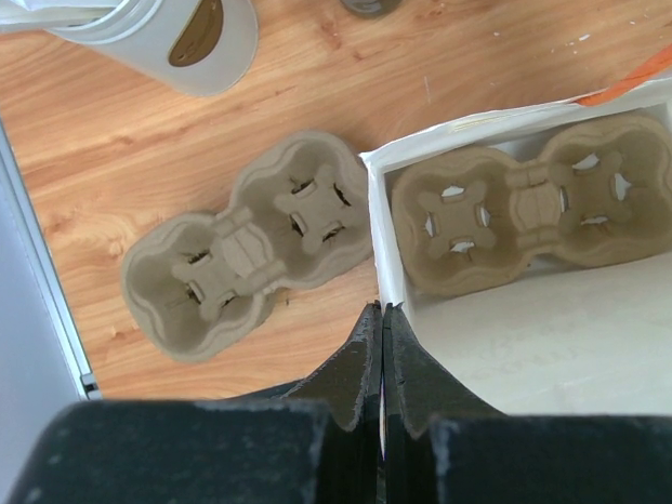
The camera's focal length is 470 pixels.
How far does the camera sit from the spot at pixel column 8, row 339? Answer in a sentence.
Seen from the camera, the spot at pixel column 8, row 339 lies at a depth of 0.493 m.
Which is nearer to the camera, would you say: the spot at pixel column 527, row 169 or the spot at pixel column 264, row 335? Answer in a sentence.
Between the spot at pixel column 527, row 169 and the spot at pixel column 264, row 335, the one closer to the camera is the spot at pixel column 527, row 169.
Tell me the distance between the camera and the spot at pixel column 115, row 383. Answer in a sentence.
The spot at pixel column 115, row 383 lies at roughly 0.480 m from the camera.
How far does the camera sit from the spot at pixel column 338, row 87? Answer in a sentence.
The spot at pixel column 338, row 87 is at a depth of 0.406 m.
